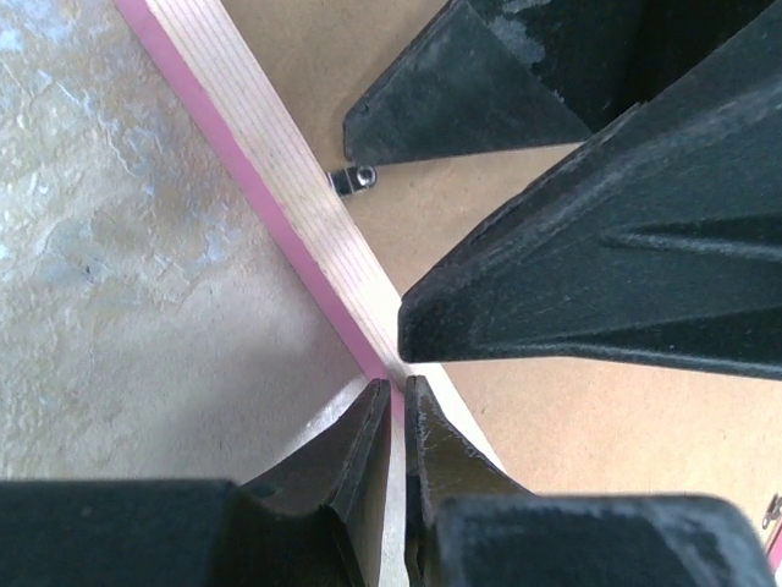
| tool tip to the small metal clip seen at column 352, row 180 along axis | 4.3 centimeters. |
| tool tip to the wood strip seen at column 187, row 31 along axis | 4.4 centimeters. |
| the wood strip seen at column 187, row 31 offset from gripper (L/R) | Left: 4.7 centimeters. |
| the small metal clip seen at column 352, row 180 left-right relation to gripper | Left. |
